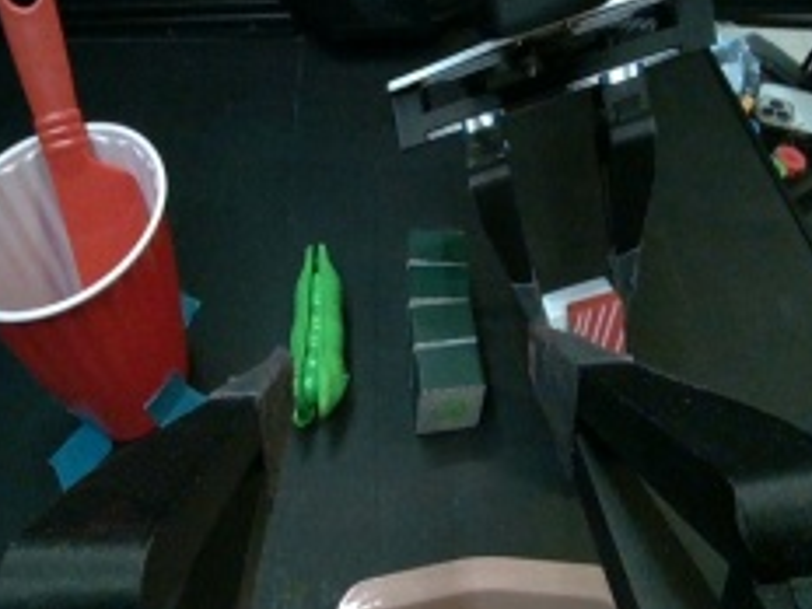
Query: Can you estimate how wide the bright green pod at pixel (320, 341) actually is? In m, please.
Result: 0.033 m
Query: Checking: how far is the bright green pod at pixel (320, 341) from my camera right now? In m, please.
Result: 0.321 m
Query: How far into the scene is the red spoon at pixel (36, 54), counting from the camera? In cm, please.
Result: 26.5 cm
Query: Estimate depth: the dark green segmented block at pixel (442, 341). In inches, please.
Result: 12.3 in
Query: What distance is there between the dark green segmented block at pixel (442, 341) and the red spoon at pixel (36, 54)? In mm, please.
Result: 234 mm
